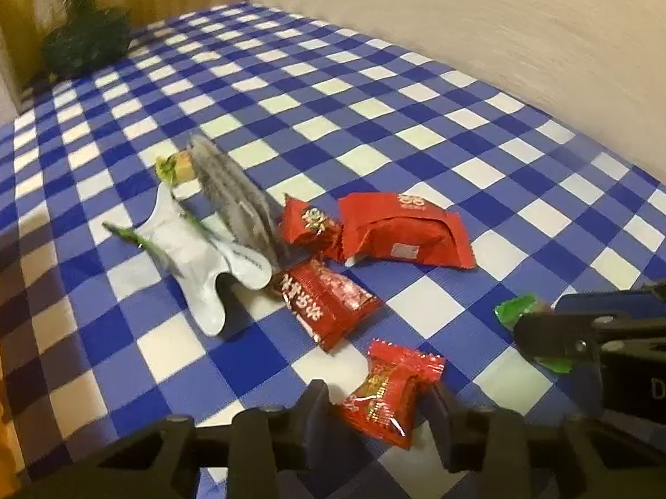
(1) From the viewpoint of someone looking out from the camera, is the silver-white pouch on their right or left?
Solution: left
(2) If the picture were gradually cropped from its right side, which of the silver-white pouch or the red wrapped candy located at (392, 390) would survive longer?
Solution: the silver-white pouch
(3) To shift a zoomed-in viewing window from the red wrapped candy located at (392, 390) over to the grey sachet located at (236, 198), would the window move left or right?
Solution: left
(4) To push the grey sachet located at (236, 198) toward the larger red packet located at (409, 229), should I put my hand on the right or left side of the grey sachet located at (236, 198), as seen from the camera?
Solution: left
